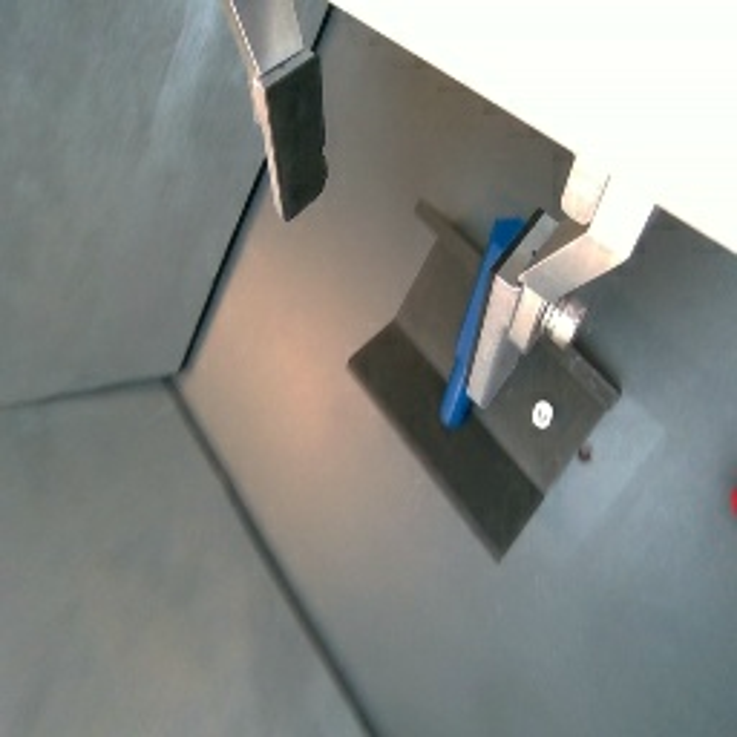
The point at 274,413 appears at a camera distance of 35.2 cm.
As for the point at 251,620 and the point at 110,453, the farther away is the point at 110,453.
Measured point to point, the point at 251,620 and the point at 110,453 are 16.6 cm apart.
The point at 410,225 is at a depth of 29.1 cm.
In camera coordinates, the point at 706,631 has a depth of 21.4 cm.
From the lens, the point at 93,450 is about 38.1 cm away.
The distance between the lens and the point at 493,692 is 26.7 cm.
